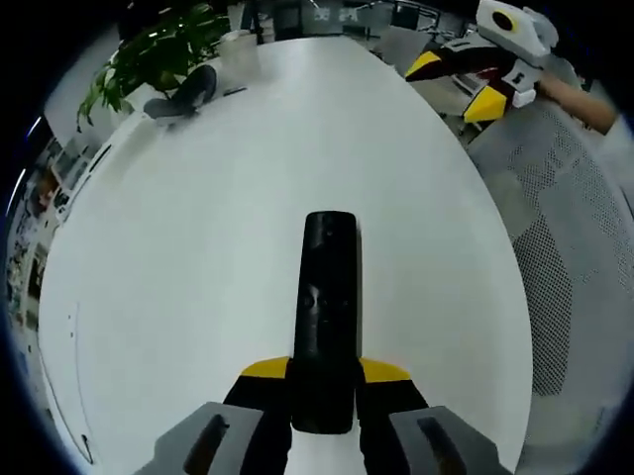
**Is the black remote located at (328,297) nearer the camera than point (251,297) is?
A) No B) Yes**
B)

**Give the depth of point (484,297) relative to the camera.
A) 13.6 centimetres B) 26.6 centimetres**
A)

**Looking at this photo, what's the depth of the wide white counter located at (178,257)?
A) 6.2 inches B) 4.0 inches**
A)

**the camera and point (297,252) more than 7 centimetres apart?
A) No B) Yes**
B)

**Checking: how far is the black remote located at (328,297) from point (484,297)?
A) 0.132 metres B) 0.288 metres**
A)

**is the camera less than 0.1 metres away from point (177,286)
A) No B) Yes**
A)

